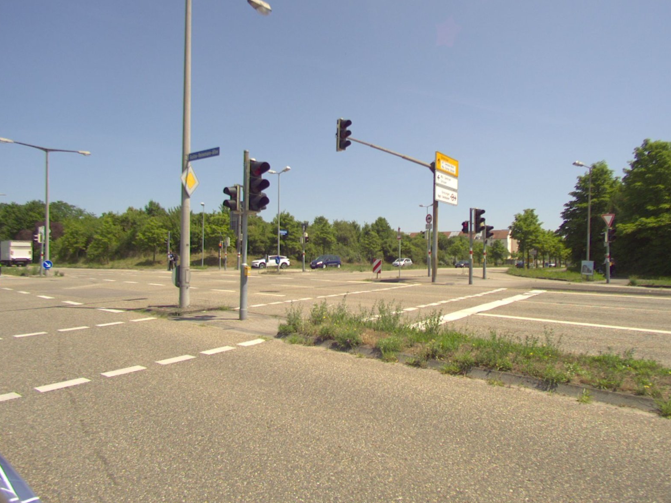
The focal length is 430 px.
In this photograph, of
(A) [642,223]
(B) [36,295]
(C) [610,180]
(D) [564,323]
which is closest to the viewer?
(D) [564,323]

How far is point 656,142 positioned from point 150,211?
229 ft

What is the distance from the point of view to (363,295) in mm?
15363

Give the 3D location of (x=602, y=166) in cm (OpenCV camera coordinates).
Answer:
(2496, -770, 4004)

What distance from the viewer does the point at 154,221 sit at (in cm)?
6792

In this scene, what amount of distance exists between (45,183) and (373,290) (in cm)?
2598

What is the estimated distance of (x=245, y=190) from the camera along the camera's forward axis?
9.62 meters

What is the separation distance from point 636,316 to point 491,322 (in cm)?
362

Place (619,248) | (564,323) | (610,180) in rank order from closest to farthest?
(564,323)
(619,248)
(610,180)

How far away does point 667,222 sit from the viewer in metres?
28.0

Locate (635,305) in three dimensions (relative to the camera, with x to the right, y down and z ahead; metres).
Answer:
(8.47, 1.48, 12.13)

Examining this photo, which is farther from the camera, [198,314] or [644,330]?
[198,314]

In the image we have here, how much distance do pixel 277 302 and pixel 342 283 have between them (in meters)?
9.07

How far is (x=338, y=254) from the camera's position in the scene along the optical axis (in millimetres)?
78034

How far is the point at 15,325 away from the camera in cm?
919

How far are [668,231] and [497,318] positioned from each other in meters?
26.7

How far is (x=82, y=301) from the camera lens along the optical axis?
14.2 meters

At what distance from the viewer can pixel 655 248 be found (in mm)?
29043

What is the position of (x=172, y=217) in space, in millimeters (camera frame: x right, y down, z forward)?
(-25041, -5128, 66050)

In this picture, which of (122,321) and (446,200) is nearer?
(122,321)

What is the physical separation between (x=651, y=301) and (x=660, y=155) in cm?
2407

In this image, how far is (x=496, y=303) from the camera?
12767mm

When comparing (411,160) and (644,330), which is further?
(411,160)
